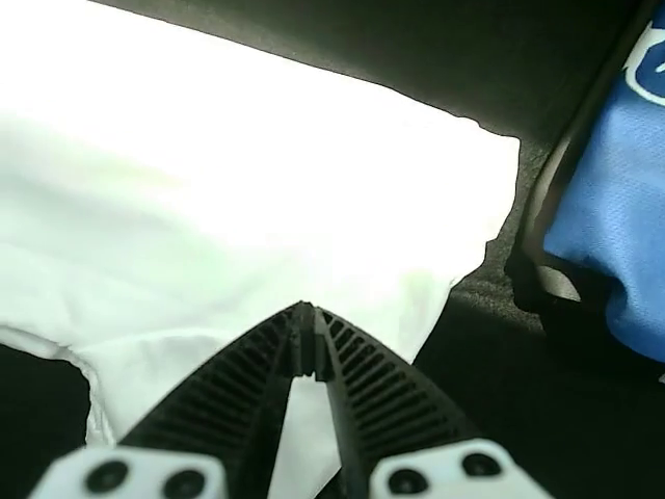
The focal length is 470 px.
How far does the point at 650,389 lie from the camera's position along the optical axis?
0.760 ft

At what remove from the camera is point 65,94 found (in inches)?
8.08

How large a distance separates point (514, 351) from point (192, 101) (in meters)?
0.189

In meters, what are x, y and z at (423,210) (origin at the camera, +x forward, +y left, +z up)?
(0.213, -0.043, 0.015)

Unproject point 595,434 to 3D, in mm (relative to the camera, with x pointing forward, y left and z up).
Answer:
(235, -133, -94)

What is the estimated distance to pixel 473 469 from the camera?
0.251 ft

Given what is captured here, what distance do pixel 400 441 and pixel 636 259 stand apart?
0.416 ft

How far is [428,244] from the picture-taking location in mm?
212

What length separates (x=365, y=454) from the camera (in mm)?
82

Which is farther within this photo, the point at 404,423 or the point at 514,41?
the point at 514,41

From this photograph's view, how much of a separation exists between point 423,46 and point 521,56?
1.70 inches

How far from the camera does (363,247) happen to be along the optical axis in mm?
206

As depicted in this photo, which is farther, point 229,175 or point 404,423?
point 229,175

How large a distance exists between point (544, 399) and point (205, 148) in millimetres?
201

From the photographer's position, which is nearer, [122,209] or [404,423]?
[404,423]

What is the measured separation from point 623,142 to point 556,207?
0.032 meters

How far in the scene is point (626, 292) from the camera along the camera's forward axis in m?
0.165

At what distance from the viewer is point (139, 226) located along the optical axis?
0.203 m

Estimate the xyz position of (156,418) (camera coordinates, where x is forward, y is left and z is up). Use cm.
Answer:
(8.9, 3.2, -3.3)

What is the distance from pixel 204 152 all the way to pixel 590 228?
0.519 ft

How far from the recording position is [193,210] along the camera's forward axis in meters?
0.202
